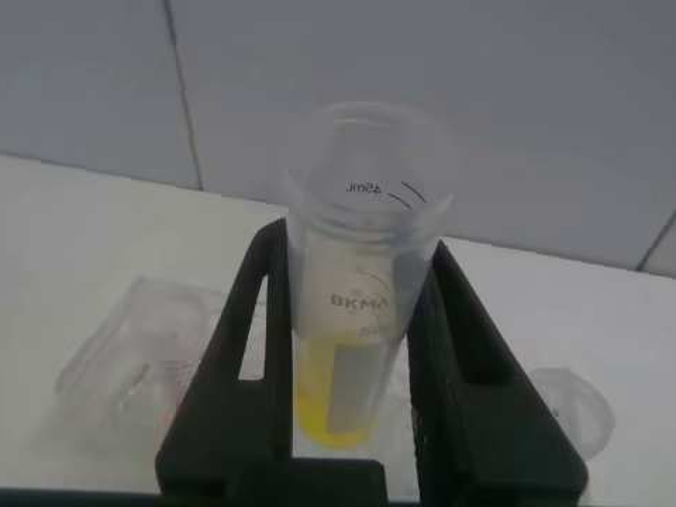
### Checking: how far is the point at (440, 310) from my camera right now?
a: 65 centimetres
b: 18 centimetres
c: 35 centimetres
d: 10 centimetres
d: 10 centimetres

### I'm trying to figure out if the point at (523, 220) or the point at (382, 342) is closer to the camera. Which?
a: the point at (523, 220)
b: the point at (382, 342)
b: the point at (382, 342)

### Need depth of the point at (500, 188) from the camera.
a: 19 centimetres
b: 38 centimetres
b: 38 centimetres

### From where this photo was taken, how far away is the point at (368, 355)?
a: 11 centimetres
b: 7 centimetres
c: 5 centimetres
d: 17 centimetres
a: 11 centimetres

